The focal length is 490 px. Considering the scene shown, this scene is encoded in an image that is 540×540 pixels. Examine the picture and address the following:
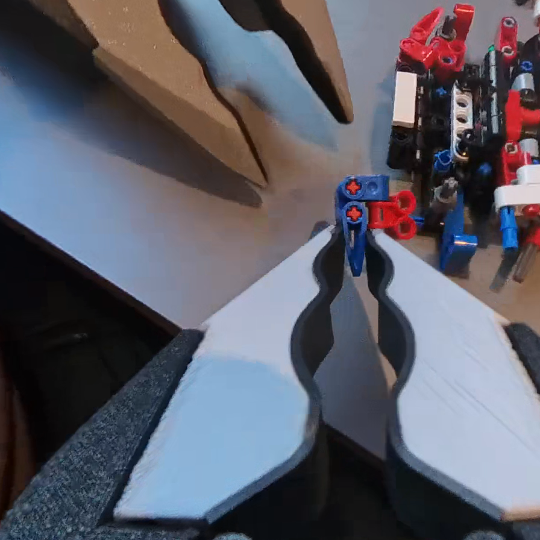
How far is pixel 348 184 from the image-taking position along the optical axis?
14.8 centimetres

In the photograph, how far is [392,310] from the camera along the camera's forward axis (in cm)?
9.9

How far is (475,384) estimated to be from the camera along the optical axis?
7.7 centimetres

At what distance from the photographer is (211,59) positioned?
22.8 centimetres

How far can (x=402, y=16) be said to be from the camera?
232 millimetres

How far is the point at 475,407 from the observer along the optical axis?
73 mm

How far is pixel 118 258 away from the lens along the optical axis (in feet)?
0.633

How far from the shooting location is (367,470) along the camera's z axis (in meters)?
0.176

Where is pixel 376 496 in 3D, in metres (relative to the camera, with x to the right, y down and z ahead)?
(0.043, 0.087, 0.177)

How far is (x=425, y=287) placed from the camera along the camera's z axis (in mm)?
104
